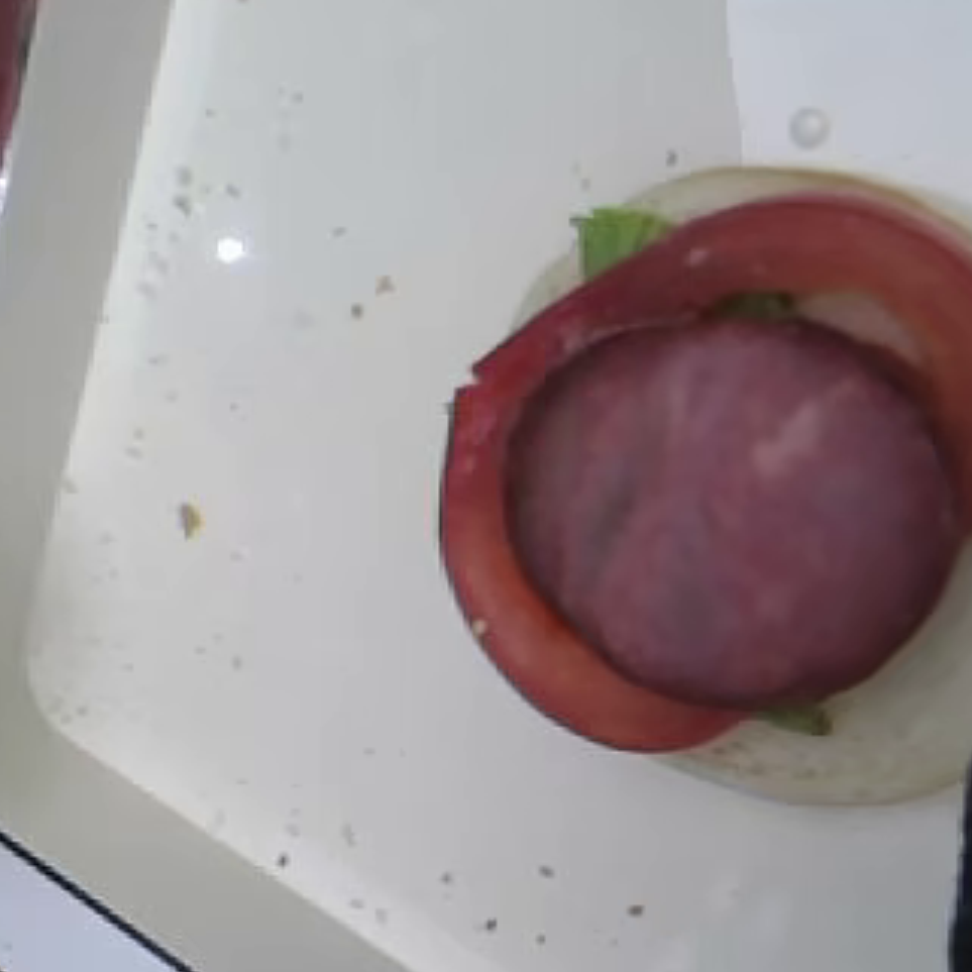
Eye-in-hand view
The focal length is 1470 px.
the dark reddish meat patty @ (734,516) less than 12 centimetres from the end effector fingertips yes
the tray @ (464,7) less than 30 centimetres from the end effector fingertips yes
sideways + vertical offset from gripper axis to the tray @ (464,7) right 0.3 centimetres; up 5.2 centimetres
